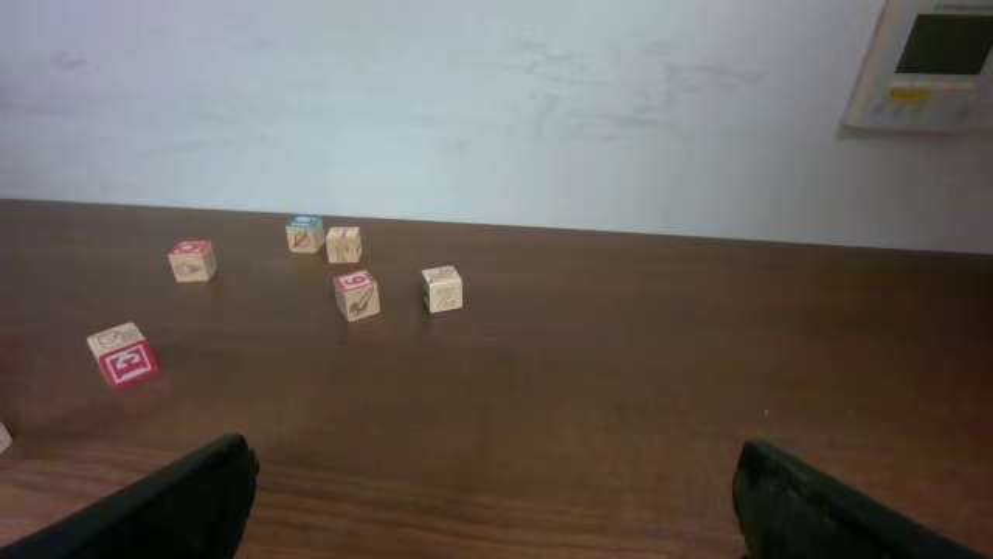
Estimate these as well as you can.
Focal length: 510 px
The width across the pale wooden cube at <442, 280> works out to 1.4 inches.
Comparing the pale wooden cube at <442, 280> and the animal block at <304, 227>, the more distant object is the animal block.
